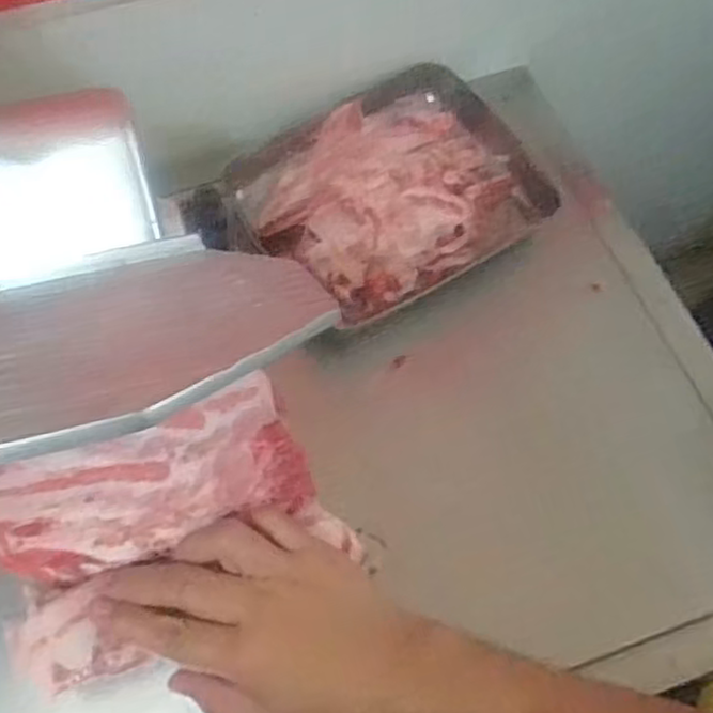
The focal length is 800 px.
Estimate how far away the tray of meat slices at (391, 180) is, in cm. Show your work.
Endpoints: (233, 248), (485, 105)
Actual size ≈ 30.9 cm
Size in pixels = sqrt((485 - 233)^2 + (248 - 105)^2) = 290 px
Distance = focal length * actual size / size in pixels = 800 * 30.9 / 290 = 85.2 cm
